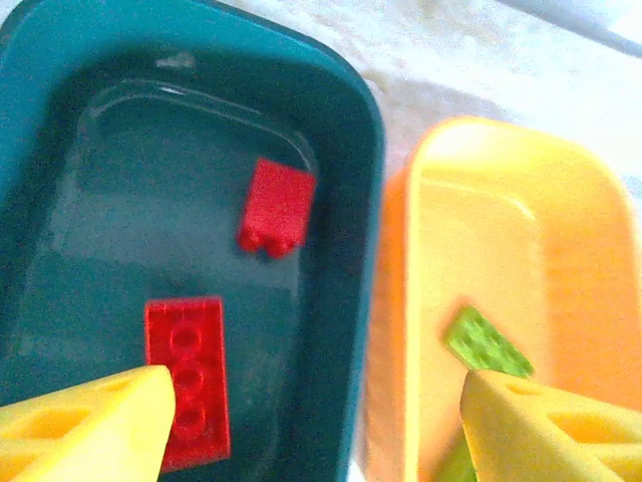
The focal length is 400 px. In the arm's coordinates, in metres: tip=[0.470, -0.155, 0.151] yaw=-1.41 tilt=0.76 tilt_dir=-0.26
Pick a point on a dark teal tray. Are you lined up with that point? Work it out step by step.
Dark teal tray: at (143, 105)
Going straight down, the gripper lands at: (230, 359)
Error right in the picture ≈ -0.056 m
Error up in the picture ≈ 0.136 m
Picture right, in the arm's axes = (cos(yaw), sin(yaw)) = (cos(-1.41), sin(-1.41)) = (0.160, -0.987)
Picture up, in the arm's axes = (-sin(yaw), cos(yaw)) = (0.987, 0.160)
Move = error right × picture right + error up × picture up = -0.056 × (0.160, -0.987) + 0.136 × (0.987, 0.160) = (0.125, 0.077) m
Target = tip + move = (0.470, -0.155) + (0.125, 0.077) = (0.595, -0.078) m
Distance to move = √(0.125² + 0.077²) = 0.147 m
Lined up (within 0.02 m)? 0.147 ≥ 0.02, so no
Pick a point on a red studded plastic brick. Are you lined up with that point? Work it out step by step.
Red studded plastic brick: at (282, 190)
Going straight down, the gripper lands at: (230, 359)
Error right in the picture ≈ 0.017 m
Error up in the picture ≈ 0.085 m
Picture right, in the arm's axes = (cos(yaw), sin(yaw)) = (cos(-1.41), sin(-1.41)) = (0.160, -0.987)
Picture up, in the arm's axes = (-sin(yaw), cos(yaw)) = (0.987, 0.160)
Move = error right × picture right + error up × picture up = 0.017 × (0.160, -0.987) + 0.085 × (0.987, 0.160) = (0.087, -0.003) m
Target = tip + move = (0.470, -0.155) + (0.087, -0.003) = (0.557, -0.158) m
Distance to move = √(0.087² + (-0.003)²) = 0.087 m
Lined up (within 0.02 m)? 0.087 ≥ 0.02, so no
